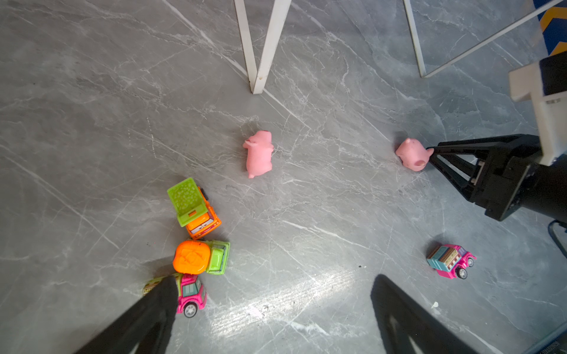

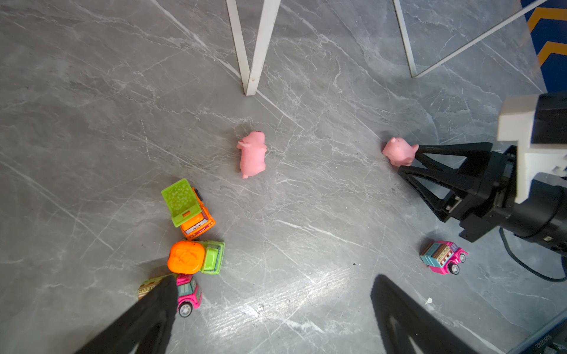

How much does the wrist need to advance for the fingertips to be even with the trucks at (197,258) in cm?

~6.6 centimetres

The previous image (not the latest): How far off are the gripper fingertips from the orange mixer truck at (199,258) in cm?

~10.5 centimetres

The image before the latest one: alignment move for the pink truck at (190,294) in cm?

7.6 centimetres left / 8.2 centimetres down

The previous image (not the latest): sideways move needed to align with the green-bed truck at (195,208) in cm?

7.1 centimetres left

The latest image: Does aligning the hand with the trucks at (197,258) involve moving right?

no

